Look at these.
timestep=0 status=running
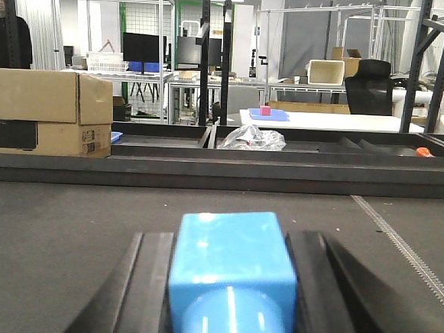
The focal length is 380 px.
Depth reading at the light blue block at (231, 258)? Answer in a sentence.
The depth at the light blue block at (231, 258) is 0.090m.
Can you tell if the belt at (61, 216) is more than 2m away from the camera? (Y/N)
N
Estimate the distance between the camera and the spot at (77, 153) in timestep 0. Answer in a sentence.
The z-distance from the camera to the spot at (77, 153) in timestep 0 is 1.011m.
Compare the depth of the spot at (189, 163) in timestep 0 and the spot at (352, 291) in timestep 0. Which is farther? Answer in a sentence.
Out of the spot at (189, 163) in timestep 0 and the spot at (352, 291) in timestep 0, the one further from the camera is the spot at (189, 163) in timestep 0.
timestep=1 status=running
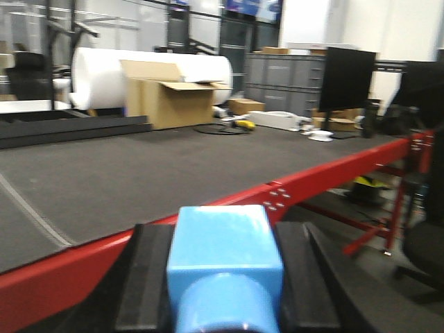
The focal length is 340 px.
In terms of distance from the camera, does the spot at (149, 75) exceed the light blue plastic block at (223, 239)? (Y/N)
Y
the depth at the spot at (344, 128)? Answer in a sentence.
The depth of the spot at (344, 128) is 2.026m.
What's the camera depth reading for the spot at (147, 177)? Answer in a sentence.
From where the picture was taken, the spot at (147, 177) is about 1.105m away.
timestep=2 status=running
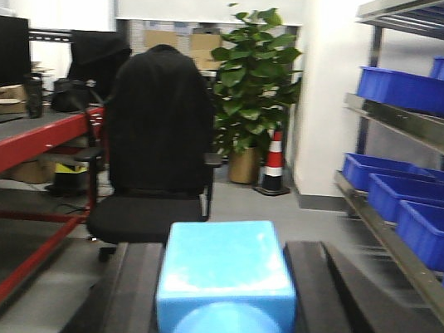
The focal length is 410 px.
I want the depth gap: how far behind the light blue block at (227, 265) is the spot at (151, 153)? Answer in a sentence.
With the light blue block at (227, 265) set to zero depth, the spot at (151, 153) sits at 1.900m.
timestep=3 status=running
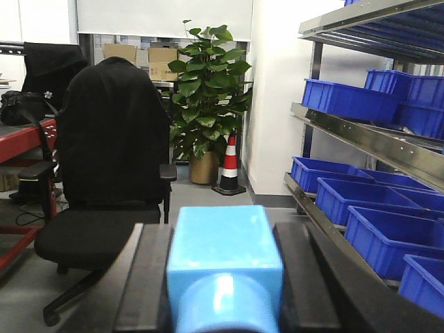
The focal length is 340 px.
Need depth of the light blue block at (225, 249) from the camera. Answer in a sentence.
From the lens, the light blue block at (225, 249) is about 0.089m away.
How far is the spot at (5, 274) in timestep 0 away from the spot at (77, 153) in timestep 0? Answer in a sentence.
A string stretched from the spot at (5, 274) in timestep 0 to the spot at (77, 153) in timestep 0 would measure 0.442m.
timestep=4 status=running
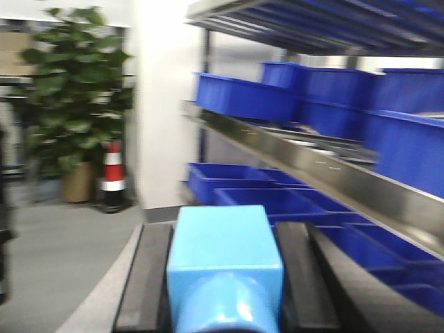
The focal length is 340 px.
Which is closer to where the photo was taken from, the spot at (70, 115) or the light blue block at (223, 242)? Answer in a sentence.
Between the light blue block at (223, 242) and the spot at (70, 115), the nearer to the camera turns out to be the light blue block at (223, 242).
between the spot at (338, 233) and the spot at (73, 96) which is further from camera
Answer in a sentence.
Between the spot at (338, 233) and the spot at (73, 96), the greater distance from the camera belongs to the spot at (73, 96).
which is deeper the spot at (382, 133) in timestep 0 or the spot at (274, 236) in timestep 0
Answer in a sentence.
Comparing how far the spot at (382, 133) in timestep 0 and the spot at (274, 236) in timestep 0 are from the camera, the farther is the spot at (382, 133) in timestep 0.
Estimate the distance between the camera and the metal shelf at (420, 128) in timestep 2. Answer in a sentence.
The distance from the camera to the metal shelf at (420, 128) in timestep 2 is 1.563m.
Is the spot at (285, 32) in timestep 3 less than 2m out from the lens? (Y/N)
N
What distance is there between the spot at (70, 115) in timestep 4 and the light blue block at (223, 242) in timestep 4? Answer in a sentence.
The direct distance between the spot at (70, 115) in timestep 4 and the light blue block at (223, 242) in timestep 4 works out to 2.504m.
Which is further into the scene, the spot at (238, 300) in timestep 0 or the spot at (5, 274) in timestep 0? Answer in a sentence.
Out of the spot at (238, 300) in timestep 0 and the spot at (5, 274) in timestep 0, the one further from the camera is the spot at (5, 274) in timestep 0.
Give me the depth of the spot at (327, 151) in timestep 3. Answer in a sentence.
In camera coordinates, the spot at (327, 151) in timestep 3 has a depth of 2.591m.
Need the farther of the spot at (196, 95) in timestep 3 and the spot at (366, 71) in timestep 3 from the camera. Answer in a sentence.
Measured from the camera, the farther of the spot at (196, 95) in timestep 3 and the spot at (366, 71) in timestep 3 is the spot at (196, 95) in timestep 3.
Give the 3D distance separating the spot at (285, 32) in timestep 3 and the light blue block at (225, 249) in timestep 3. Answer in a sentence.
The vector from the spot at (285, 32) in timestep 3 to the light blue block at (225, 249) in timestep 3 has a length of 2.527m.
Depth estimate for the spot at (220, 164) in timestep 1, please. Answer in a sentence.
Measured from the camera, the spot at (220, 164) in timestep 1 is 1.269m away.
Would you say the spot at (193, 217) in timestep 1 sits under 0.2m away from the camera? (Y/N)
Y
